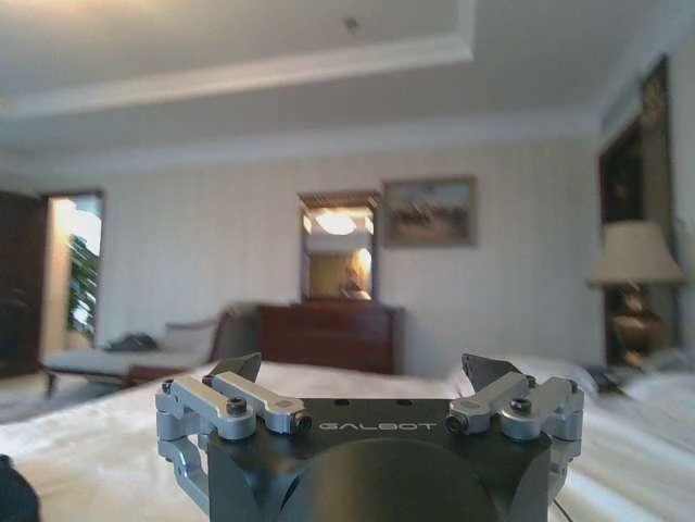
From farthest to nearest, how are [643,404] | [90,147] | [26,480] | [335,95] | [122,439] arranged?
[90,147] → [335,95] → [643,404] → [122,439] → [26,480]

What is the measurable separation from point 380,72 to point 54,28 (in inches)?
78.86

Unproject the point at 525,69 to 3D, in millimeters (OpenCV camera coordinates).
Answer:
(1178, -1259, 2721)

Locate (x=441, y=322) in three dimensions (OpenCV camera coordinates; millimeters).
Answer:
(789, 463, 3392)

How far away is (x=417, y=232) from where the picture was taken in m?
3.509

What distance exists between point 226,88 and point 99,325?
2.764m

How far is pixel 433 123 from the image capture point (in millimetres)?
3509

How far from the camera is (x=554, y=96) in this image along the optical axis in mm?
3048

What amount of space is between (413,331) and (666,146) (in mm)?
2040

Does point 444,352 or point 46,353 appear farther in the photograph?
point 46,353

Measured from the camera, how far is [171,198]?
4175 millimetres

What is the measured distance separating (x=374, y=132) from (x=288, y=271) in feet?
4.671

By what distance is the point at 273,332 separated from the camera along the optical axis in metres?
3.331

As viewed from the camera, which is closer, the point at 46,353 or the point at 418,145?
the point at 418,145

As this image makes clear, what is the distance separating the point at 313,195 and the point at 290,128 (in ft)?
1.985

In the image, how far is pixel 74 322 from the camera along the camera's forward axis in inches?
194.80

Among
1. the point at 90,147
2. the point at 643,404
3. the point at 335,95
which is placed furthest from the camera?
the point at 90,147

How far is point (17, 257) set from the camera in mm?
4319

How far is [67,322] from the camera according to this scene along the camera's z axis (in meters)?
4.854

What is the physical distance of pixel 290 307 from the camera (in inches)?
130.51

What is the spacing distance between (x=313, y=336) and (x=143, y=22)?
2307 millimetres

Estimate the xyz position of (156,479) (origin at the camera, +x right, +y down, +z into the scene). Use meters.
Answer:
(-0.309, 0.358, 0.703)

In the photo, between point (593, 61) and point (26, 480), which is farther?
point (593, 61)
